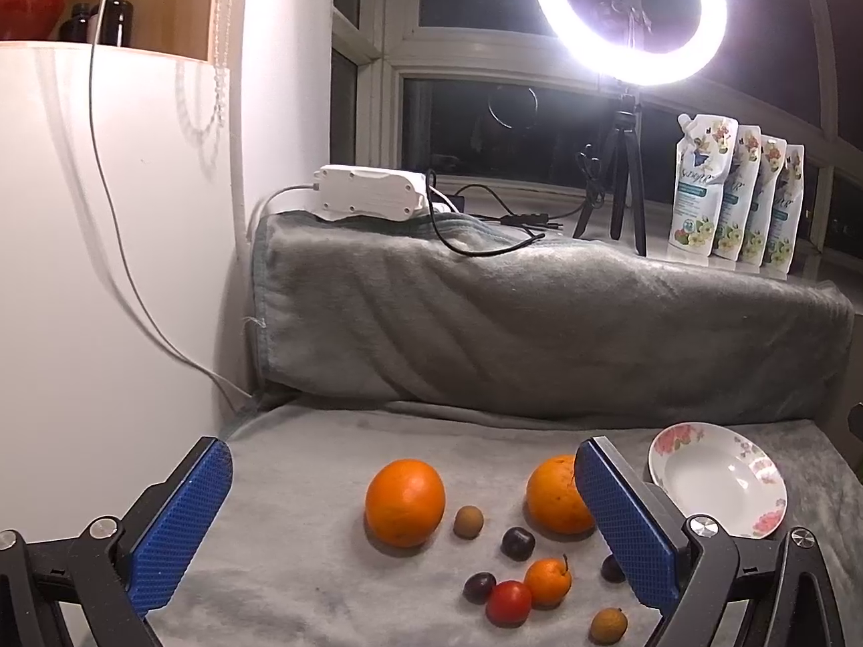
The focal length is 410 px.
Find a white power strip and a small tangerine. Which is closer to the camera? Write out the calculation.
White power strip: pixel (368, 201), depth ≈ 42.8 cm
Small tangerine: pixel (547, 581), depth ≈ 23.6 cm
Compare the depths: 23.6 < 42.8
Answer: small tangerine
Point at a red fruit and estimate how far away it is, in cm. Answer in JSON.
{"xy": [507, 603], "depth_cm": 22.6}
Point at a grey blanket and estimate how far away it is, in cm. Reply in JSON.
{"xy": [292, 611], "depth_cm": 23.2}
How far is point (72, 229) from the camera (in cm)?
20.4
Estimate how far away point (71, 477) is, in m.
0.201
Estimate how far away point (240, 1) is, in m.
0.314
